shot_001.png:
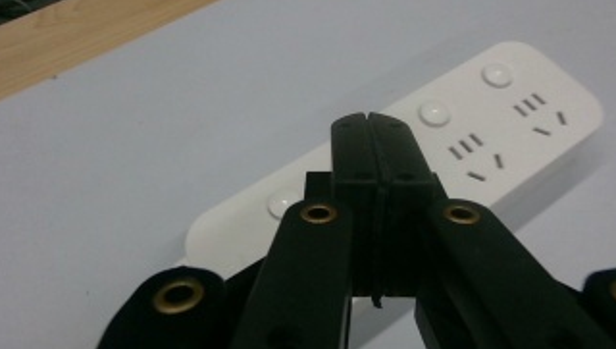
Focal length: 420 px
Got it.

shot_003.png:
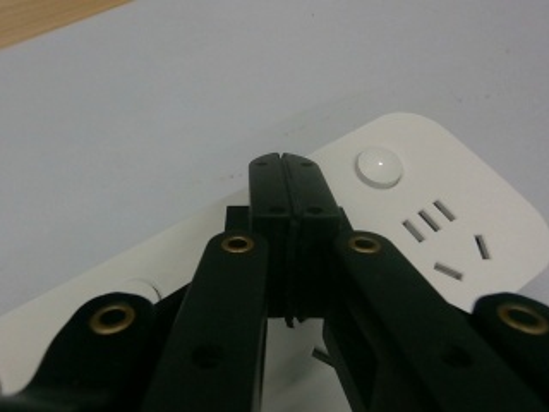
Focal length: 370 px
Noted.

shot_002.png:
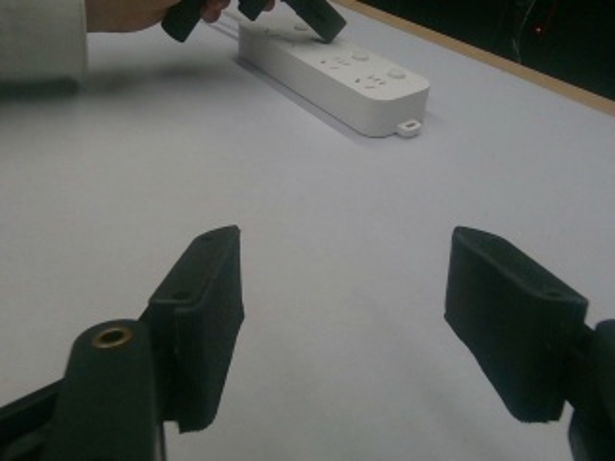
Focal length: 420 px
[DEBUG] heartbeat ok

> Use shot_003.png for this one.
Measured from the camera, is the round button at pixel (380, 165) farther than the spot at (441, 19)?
no
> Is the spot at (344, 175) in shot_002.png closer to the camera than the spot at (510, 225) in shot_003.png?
no
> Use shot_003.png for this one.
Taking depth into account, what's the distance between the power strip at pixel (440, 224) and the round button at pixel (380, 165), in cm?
2.6
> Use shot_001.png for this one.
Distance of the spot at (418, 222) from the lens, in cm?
7.9
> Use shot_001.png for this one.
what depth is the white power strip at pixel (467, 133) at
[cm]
19.4
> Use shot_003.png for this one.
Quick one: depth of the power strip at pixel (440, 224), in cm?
11.5
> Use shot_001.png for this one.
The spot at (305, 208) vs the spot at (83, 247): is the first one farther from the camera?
no
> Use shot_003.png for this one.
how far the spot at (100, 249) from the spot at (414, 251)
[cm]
11.0
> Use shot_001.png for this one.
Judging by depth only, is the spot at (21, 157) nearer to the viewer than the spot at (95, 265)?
no
